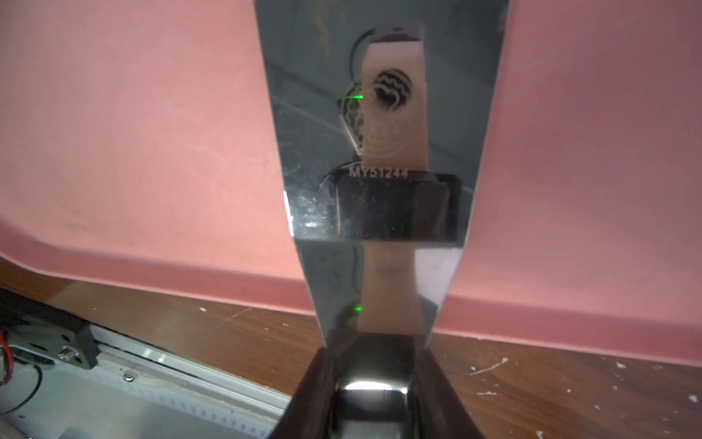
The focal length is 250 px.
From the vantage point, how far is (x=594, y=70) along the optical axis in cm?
7.1

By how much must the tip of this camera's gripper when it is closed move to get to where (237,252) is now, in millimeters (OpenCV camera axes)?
(-60, -36, 28)

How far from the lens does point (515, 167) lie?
88 millimetres

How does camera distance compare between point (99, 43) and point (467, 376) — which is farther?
point (467, 376)

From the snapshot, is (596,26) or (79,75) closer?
(596,26)

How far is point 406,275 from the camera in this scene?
82 millimetres

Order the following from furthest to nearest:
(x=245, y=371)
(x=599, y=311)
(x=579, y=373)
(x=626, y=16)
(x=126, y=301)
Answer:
(x=245, y=371) → (x=126, y=301) → (x=579, y=373) → (x=599, y=311) → (x=626, y=16)

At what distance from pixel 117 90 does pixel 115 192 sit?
4.7 centimetres

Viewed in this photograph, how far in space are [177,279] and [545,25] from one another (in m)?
0.183

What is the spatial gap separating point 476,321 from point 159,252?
16.8 cm

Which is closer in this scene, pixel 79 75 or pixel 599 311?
pixel 79 75

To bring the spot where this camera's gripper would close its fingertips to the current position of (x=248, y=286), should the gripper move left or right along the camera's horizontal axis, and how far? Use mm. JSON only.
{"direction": "left", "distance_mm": 58}

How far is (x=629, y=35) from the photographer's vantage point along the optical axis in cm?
6.6

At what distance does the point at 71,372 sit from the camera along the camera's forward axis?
0.771ft

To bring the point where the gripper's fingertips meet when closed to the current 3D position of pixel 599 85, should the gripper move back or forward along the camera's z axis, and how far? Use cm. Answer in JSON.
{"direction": "back", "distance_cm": 2.3}

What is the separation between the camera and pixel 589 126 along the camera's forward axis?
78mm

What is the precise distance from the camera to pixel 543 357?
139mm

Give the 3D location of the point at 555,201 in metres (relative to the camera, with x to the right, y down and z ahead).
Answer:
(0.075, -0.007, 0.092)

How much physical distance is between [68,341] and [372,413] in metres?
0.272

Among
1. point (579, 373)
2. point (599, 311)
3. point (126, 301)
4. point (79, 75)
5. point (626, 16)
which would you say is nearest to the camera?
point (626, 16)

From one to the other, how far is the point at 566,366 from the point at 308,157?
177 millimetres

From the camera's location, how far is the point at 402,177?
7.5cm

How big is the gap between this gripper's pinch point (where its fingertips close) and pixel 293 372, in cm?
11.2

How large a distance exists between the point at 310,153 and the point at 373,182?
0.021 meters

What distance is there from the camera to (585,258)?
0.337 feet

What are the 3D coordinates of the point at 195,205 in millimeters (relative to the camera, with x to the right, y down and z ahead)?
(-73, -6, 112)

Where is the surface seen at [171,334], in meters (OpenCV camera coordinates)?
(-0.137, 0.079, 0.182)
